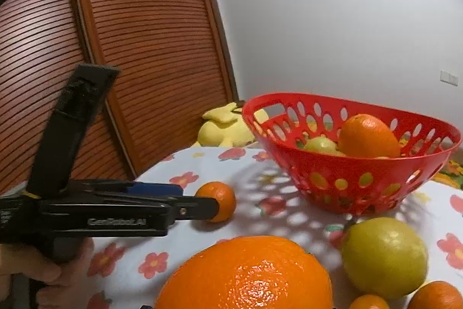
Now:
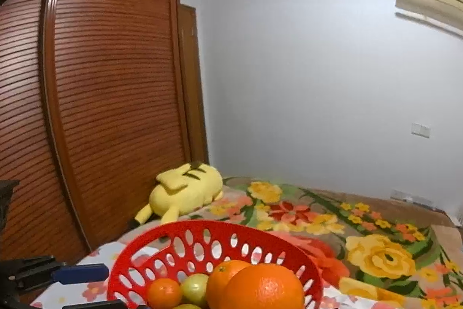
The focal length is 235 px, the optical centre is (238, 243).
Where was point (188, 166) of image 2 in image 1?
[234, 104]
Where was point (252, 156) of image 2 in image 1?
hidden
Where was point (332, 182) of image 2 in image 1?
hidden
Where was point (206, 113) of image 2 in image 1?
[233, 66]
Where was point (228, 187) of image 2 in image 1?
hidden
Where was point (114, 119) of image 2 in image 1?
[158, 59]
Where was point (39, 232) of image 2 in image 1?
[84, 171]
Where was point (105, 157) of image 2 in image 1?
[152, 94]
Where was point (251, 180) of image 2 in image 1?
hidden
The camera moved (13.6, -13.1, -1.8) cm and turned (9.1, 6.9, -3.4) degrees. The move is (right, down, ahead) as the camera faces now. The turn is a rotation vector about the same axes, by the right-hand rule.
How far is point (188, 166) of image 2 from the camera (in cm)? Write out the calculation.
Same point in image 1: (234, 104)
Lens distortion: too large to triangulate
Depth ~ 109.3 cm
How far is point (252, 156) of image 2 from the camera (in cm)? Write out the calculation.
Same point in image 1: hidden, so can't triangulate
Depth ~ 209.8 cm
